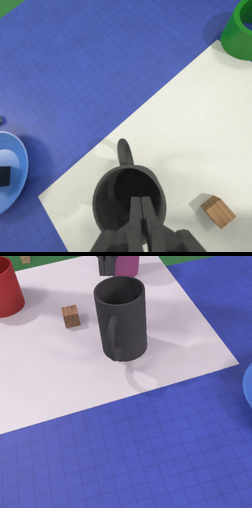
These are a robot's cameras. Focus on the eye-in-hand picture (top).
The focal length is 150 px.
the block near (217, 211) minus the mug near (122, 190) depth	-4.6 cm
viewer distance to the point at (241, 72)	26.3 cm
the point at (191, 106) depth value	26.2 cm
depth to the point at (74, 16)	36.6 cm
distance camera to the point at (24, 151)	27.1 cm
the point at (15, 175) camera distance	27.9 cm
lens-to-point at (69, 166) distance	27.1 cm
